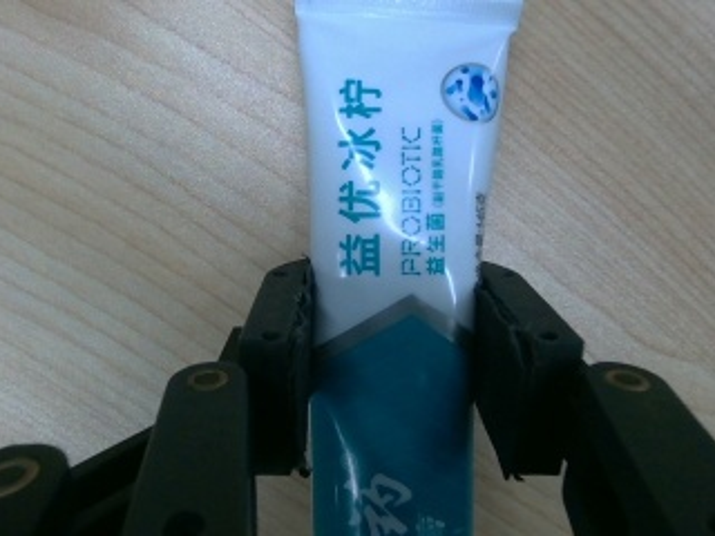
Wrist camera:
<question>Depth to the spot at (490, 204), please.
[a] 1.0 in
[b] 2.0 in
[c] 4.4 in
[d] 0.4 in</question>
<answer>[c] 4.4 in</answer>
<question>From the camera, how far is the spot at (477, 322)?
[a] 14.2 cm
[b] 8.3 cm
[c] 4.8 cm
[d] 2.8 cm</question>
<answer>[b] 8.3 cm</answer>
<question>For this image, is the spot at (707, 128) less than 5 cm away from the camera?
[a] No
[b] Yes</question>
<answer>[a] No</answer>
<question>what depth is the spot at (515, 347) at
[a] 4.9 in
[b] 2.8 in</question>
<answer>[b] 2.8 in</answer>
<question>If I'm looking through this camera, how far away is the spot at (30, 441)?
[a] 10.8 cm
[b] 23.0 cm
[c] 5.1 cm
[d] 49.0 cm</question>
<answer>[a] 10.8 cm</answer>
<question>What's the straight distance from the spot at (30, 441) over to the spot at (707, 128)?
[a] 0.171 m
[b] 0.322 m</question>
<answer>[a] 0.171 m</answer>
